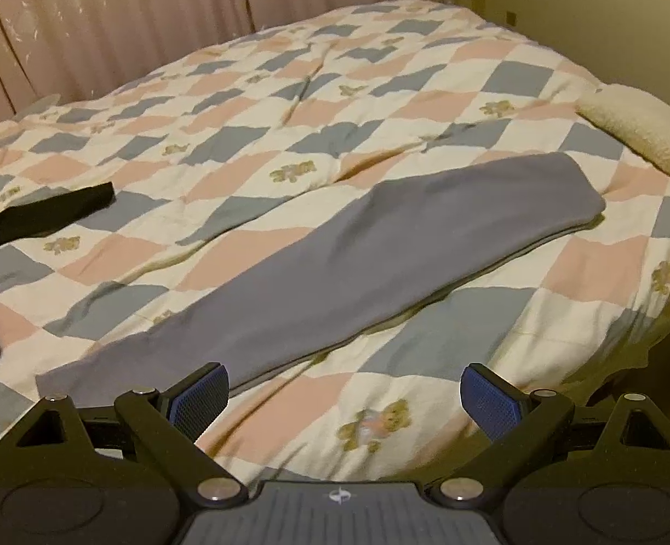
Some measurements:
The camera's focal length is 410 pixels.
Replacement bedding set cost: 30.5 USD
What depth does the camera see the spot at (110, 0) at in centimetres? -> 139.7 cm
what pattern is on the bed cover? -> pink, grey and cream diamonds with small bears
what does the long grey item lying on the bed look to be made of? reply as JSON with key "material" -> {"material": "fabric"}
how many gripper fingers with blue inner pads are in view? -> There are two gripper fingers with blue inner pads.
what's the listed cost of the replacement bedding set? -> 30.5 USD
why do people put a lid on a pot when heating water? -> A lid traps heat and steam, so the water boils faster.
